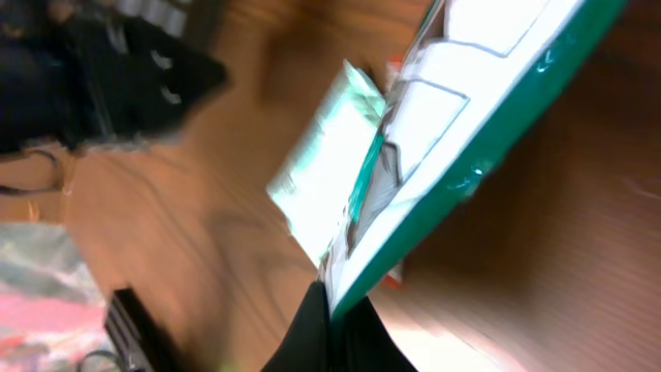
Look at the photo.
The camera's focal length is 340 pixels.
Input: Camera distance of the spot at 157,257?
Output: 43.7 cm
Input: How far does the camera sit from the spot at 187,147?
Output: 41.6 cm
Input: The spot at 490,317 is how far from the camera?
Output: 19.1 cm
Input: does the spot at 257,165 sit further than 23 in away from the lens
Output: no
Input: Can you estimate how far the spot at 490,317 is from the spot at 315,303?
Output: 15.8 cm
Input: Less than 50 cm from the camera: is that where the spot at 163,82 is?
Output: yes
